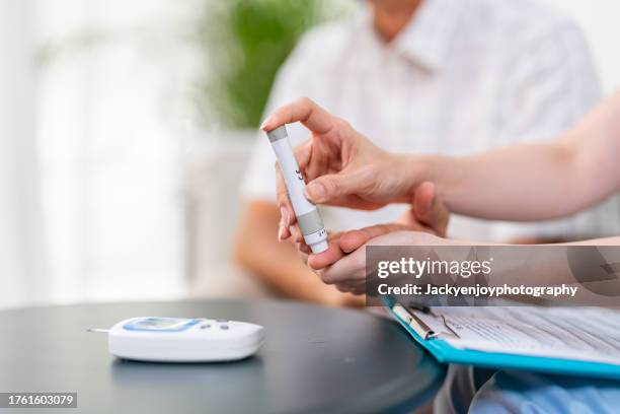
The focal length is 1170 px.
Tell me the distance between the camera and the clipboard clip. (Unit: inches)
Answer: 34.5 in
